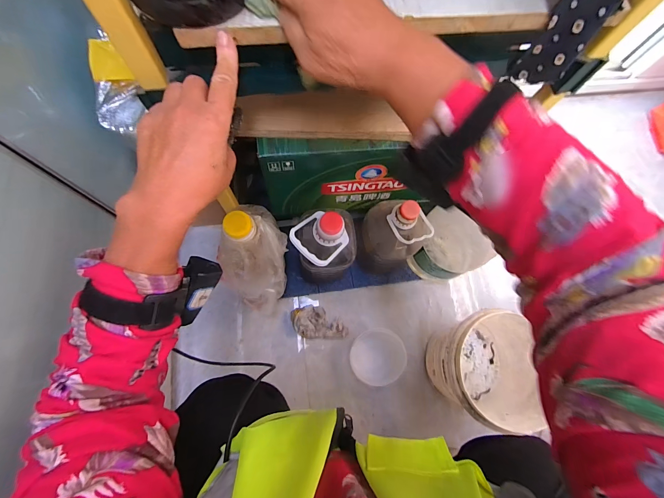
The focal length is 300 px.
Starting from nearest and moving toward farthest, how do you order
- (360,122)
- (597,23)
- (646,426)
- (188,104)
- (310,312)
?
(646,426) < (188,104) < (597,23) < (360,122) < (310,312)

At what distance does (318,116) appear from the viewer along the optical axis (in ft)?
1.51

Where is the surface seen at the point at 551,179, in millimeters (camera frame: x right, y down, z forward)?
(135, -43, 187)

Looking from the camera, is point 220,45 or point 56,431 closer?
point 56,431

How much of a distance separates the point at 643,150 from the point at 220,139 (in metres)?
1.32

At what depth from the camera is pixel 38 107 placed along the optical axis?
0.41m

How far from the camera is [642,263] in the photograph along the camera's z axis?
6.81 inches

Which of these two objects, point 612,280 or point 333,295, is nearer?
point 612,280

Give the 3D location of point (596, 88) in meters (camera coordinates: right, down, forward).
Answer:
(0.943, -0.572, 1.079)

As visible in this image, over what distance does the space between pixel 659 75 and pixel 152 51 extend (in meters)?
1.45

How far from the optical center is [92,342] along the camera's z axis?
9.25 inches

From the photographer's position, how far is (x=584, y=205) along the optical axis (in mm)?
182

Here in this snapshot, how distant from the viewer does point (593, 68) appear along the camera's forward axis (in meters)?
0.36

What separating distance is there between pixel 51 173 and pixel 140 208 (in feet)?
0.74

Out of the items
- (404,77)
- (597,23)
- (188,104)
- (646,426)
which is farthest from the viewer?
(597,23)

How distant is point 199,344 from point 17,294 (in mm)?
452

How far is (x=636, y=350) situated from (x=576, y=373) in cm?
3.0

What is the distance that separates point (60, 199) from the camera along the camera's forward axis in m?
0.35

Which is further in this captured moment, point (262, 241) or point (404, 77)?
point (262, 241)

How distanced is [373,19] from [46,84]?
465mm

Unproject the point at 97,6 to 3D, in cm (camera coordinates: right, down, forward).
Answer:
(-17.1, -17.7, 22.1)

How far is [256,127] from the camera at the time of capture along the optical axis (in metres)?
0.44

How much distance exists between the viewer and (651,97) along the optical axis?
3.351 feet
